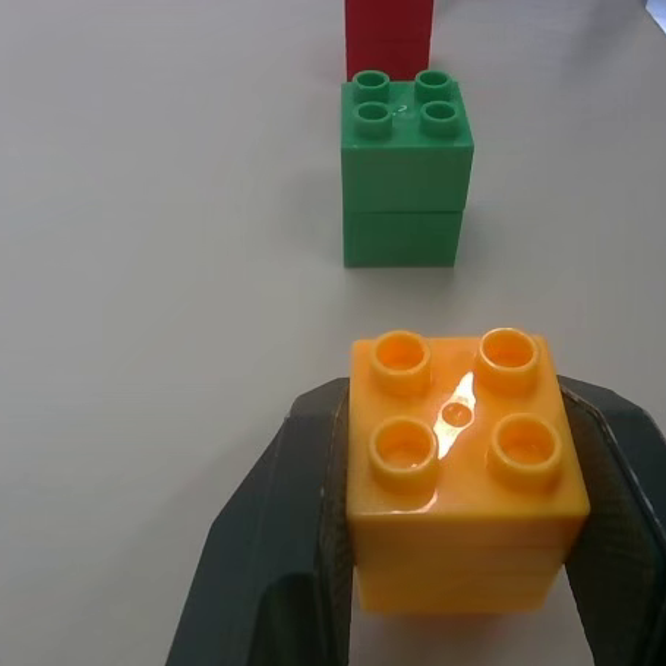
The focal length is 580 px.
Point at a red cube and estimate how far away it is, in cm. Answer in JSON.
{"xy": [390, 32], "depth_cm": 20.4}
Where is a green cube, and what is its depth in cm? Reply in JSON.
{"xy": [404, 169], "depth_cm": 14.0}
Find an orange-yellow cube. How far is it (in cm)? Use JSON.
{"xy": [460, 469], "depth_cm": 7.6}
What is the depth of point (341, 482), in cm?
7.4
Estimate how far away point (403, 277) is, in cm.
15.6
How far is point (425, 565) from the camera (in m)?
0.08
